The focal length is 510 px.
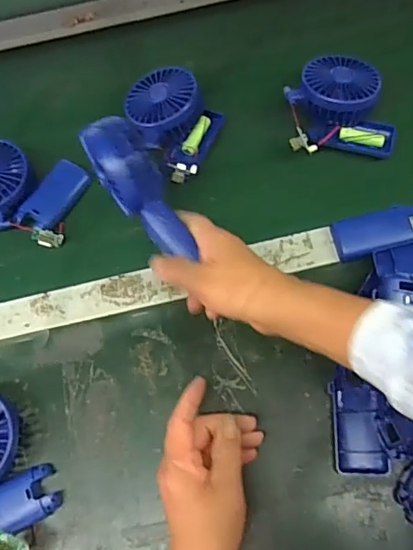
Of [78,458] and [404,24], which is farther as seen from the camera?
[404,24]

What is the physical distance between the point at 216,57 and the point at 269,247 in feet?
0.890

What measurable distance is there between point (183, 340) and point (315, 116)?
0.282 m

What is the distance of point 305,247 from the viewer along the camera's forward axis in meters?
0.516

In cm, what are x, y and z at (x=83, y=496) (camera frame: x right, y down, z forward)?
(-11.0, 19.8, 46.6)

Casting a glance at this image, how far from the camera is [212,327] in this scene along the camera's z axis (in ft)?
1.655

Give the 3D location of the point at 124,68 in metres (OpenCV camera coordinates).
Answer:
(-0.105, -0.266, 0.642)

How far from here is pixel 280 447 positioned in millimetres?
464

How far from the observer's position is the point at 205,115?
580mm

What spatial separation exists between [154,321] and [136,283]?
4.4 cm

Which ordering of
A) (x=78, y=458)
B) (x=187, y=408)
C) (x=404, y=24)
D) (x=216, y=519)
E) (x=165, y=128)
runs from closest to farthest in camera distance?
(x=216, y=519) < (x=187, y=408) < (x=78, y=458) < (x=165, y=128) < (x=404, y=24)

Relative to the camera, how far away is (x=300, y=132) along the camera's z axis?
0.539 metres

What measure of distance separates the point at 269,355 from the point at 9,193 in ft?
1.084

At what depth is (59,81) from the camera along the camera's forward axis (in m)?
0.654

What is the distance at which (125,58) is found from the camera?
0.642 m

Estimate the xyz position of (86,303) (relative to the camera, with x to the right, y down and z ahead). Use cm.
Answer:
(-12.2, 2.9, 52.1)

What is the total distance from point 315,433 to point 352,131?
0.323 m

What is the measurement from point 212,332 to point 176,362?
46 mm

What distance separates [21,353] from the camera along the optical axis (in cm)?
51.3

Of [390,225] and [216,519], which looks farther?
[390,225]

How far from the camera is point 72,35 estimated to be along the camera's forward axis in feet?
2.123

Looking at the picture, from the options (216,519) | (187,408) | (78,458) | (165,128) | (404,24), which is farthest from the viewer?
(404,24)
